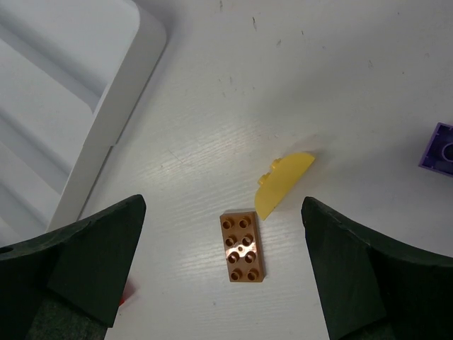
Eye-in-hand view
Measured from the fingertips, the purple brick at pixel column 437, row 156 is 6.0 in away.
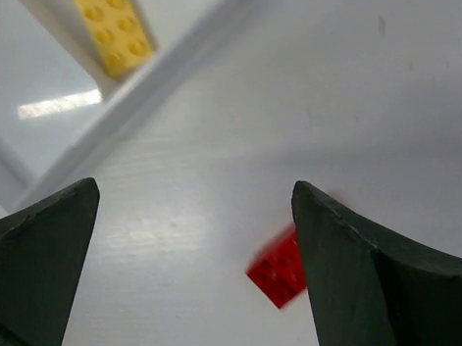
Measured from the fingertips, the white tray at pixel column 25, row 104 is 6.6 in away.
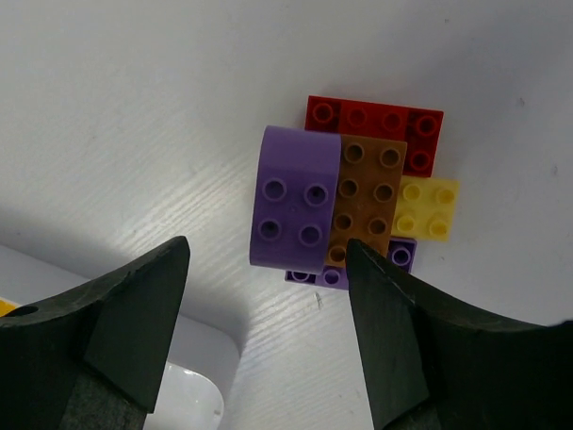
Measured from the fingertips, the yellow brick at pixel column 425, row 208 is 3.3 in away.
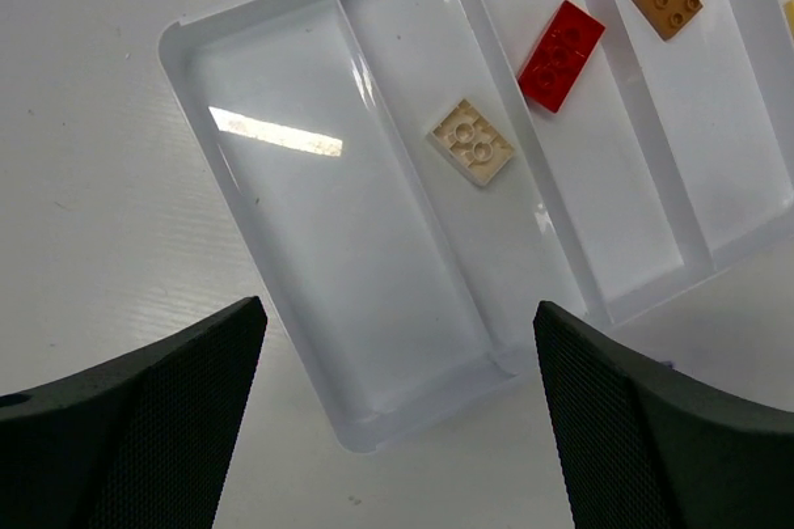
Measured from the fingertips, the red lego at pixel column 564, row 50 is 9.6 in away.
